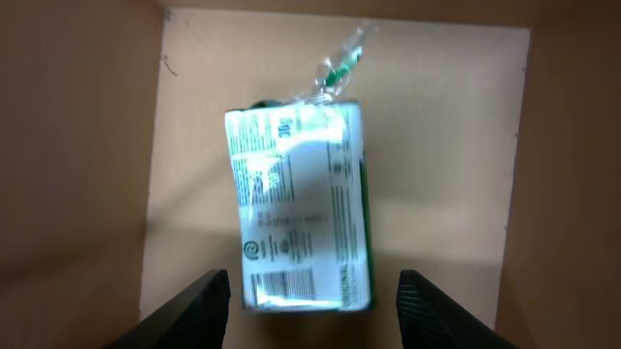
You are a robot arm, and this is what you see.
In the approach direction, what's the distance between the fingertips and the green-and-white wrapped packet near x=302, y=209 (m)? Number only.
0.037

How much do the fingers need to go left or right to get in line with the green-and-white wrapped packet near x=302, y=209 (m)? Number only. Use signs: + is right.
-0.002

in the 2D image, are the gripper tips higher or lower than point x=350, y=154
lower

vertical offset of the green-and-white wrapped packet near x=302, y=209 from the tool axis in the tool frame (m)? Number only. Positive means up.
0.006

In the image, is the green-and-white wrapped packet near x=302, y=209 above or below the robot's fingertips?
above

